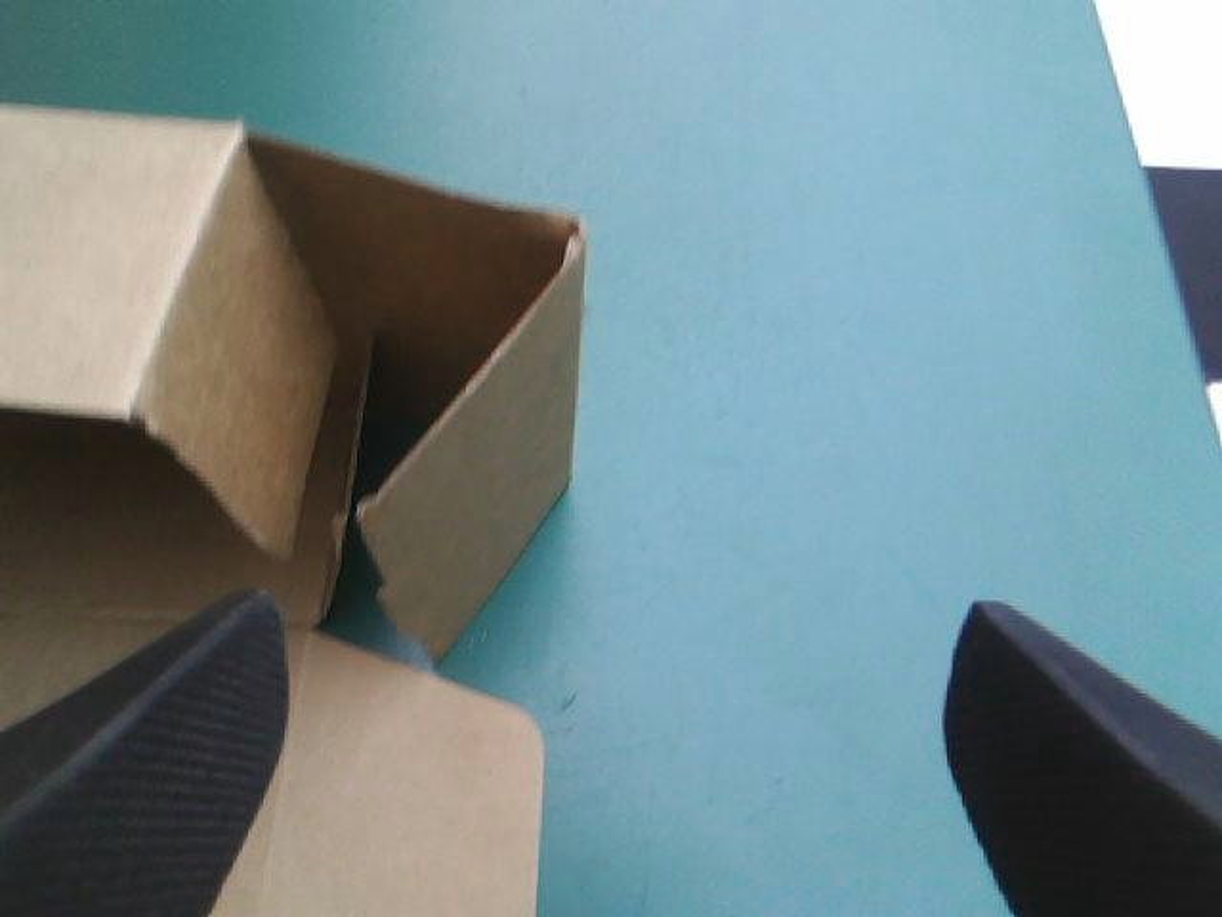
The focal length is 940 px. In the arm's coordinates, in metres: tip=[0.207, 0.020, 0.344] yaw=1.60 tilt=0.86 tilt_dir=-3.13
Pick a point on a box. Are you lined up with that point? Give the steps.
Box: at (226, 295)
Where the gripper would land if it went straight down: (587, 836)
Error right in the image ≈ -0.118 m
Error up in the image ≈ 0.142 m
Image right, in the arm's axes = (cos(yaw), sin(yaw)) = (cos(1.60), sin(1.60)) = (-0.029, 1.000)
Image up, in the arm's axes = (-sin(yaw), cos(yaw)) = (-1.000, -0.029)
Move = error right · image right + error up · image up = -0.118 · (-0.029, 1.000) + 0.142 · (-1.000, -0.029) = (-0.139, -0.122) m
Target = tip + move = (0.207, 0.020) + (-0.139, -0.122) = (0.068, -0.102) m
Length of the move = √((-0.139)² + (-0.122)²) = 0.185 m
Lined up (within 0.02 m)? 0.185 ≥ 0.02, so no
